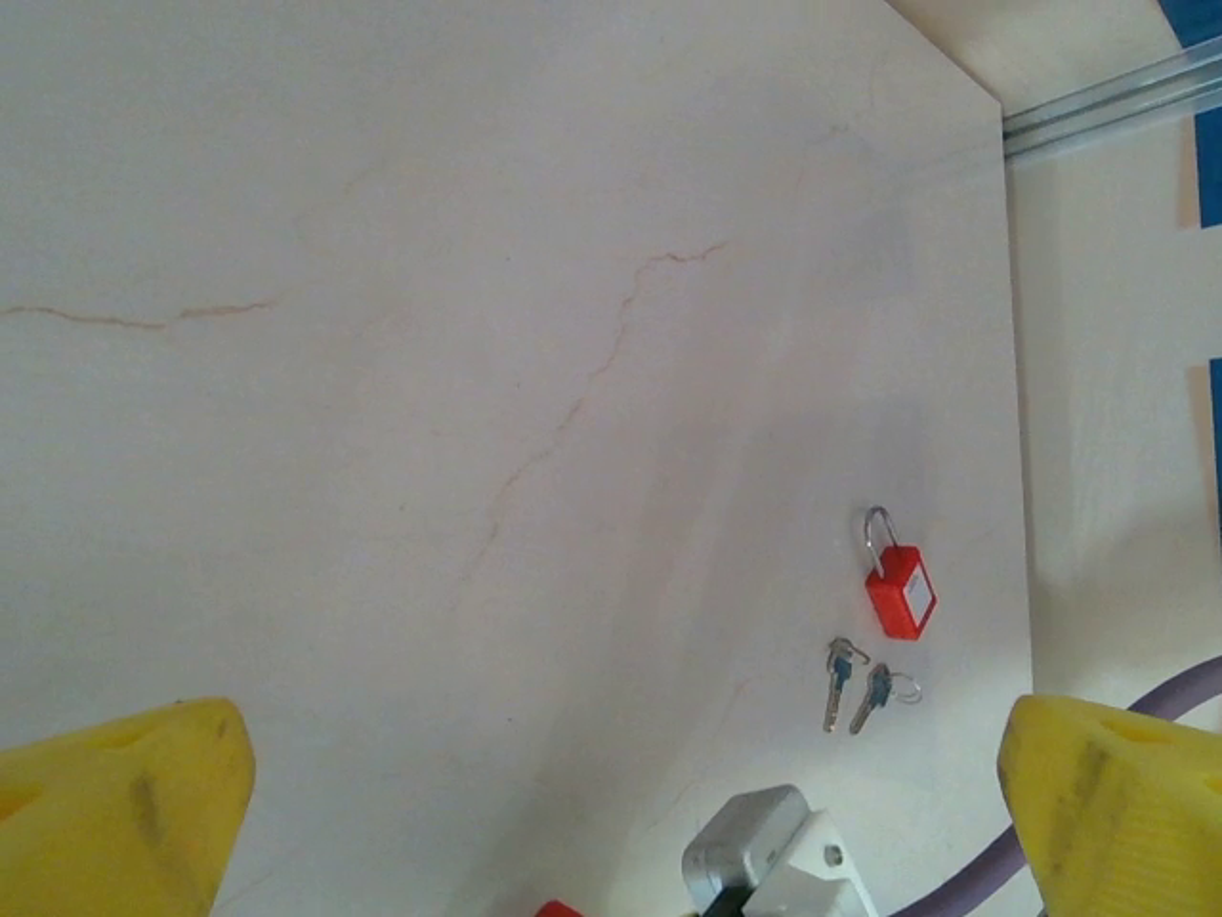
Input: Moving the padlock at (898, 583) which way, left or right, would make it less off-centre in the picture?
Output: left
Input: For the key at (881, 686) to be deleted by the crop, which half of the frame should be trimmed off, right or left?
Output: right
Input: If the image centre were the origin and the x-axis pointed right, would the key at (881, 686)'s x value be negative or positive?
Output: positive
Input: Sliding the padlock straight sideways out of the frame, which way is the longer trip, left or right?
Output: left
